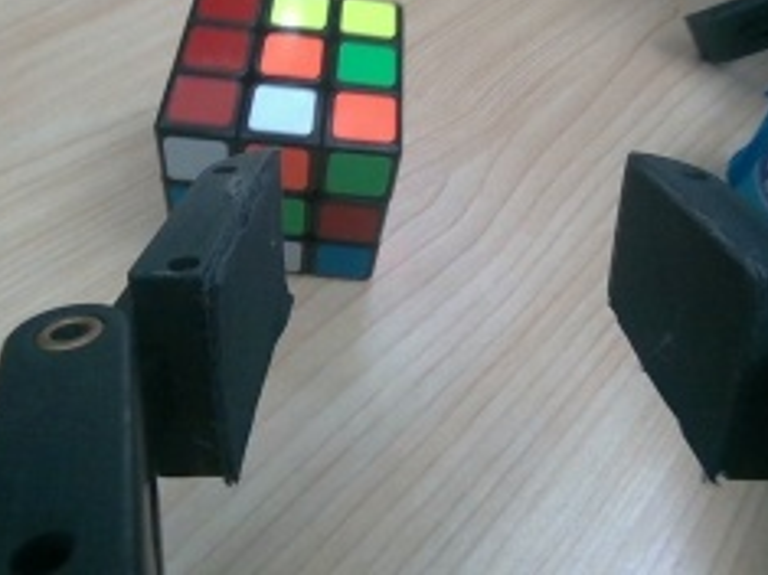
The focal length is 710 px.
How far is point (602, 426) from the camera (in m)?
0.188
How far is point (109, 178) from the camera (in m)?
0.215
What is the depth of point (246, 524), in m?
0.161
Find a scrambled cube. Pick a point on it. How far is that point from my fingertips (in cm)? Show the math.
Where the fingertips would meet: at (446, 230), depth ≈ 11.4 cm
Scrambled cube: at (285, 80), depth ≈ 17.2 cm
Forward = object depth - fingertip depth = 17.2 - 11.4 = 5.8 cm
Right of the fingertips ≈ -3.4 cm
Down from the fingertips ≈ -3.3 cm
Distance = sqrt(forward^2 + right^2 + down^2) = sqrt(5.8^2 + (-3.4)^2 + (-3.3)^2) = 7.5 cm
